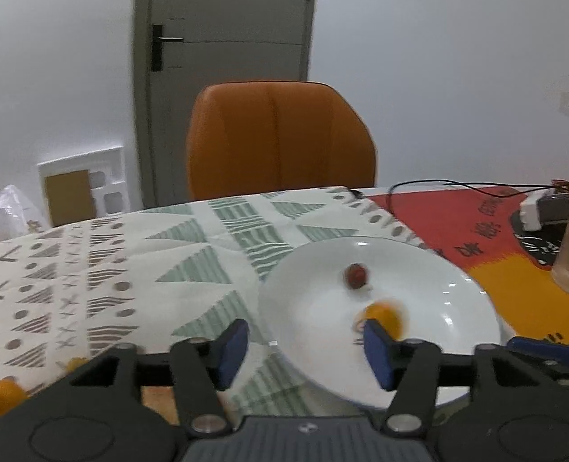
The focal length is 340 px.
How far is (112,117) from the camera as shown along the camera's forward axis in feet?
4.502

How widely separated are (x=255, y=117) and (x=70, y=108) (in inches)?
44.67

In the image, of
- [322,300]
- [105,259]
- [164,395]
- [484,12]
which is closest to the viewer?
[164,395]

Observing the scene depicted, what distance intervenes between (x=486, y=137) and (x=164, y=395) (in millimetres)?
953

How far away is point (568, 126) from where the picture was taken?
53.9 centimetres

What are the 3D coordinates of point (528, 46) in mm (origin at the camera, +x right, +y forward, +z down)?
(601, 572, -481)

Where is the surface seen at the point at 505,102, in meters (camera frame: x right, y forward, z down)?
(0.580, 0.698, -0.354)

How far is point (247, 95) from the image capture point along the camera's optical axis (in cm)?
72.3

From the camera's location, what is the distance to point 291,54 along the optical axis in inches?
61.59

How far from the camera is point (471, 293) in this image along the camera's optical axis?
27.6cm

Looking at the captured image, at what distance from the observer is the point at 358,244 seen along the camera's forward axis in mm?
342

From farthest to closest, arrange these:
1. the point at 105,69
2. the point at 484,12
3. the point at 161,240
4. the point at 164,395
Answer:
the point at 105,69, the point at 484,12, the point at 161,240, the point at 164,395

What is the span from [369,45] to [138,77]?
1.031 meters

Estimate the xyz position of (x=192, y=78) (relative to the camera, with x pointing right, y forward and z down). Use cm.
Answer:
(-45.0, 144.3, -73.2)

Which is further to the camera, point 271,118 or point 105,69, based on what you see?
point 105,69

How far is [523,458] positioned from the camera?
0.037 metres

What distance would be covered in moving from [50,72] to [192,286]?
152.0 cm

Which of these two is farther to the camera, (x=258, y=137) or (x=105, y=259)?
(x=258, y=137)

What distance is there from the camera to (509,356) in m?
0.078

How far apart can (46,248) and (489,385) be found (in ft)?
1.566

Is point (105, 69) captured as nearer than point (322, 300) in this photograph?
No

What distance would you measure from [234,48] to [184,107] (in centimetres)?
37.9

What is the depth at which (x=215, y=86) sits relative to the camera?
2.254 feet
